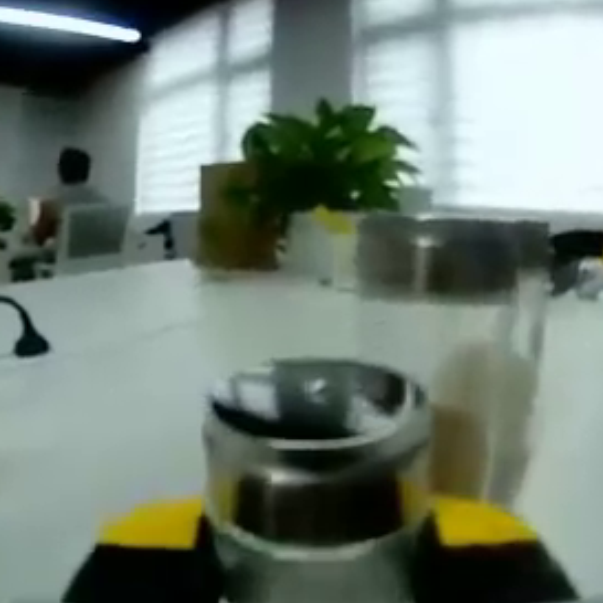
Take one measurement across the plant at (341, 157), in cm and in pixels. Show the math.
Real span ≈ 32.8 cm
Opposite edges: (253, 177), (408, 143)
Apparent span = √((408 − 253)² + (177 − 143)²) = 159 px
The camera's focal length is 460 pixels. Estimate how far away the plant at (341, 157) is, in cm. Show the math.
Distance = focal length × real span / apparent span = 460 × 32.8 / 159 = 94.9 cm
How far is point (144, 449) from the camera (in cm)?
22.8
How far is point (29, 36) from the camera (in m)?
3.32
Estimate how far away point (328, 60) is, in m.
2.70
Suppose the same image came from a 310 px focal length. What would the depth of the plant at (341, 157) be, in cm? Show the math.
Distance = focal length × real span / apparent span = 310 × 32.8 / 159 = 63.9 cm
